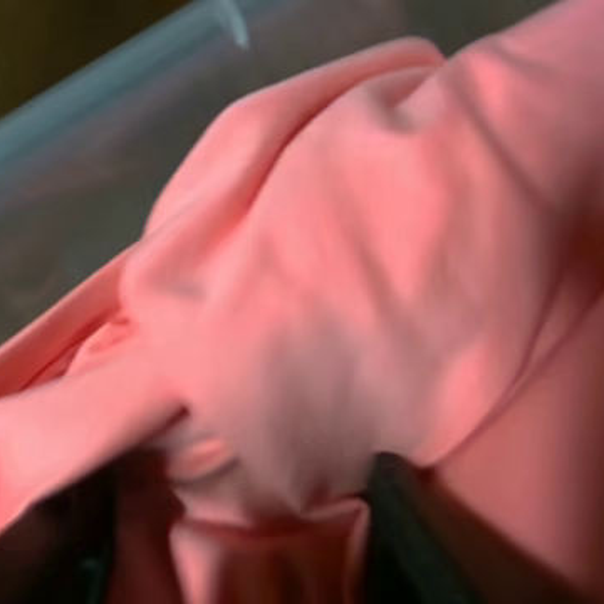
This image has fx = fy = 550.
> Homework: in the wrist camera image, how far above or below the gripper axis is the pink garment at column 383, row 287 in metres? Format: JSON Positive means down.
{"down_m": -0.037}
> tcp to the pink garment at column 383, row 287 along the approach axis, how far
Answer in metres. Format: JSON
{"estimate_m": 0.007}
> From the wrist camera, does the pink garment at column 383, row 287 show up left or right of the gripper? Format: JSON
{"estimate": "right"}
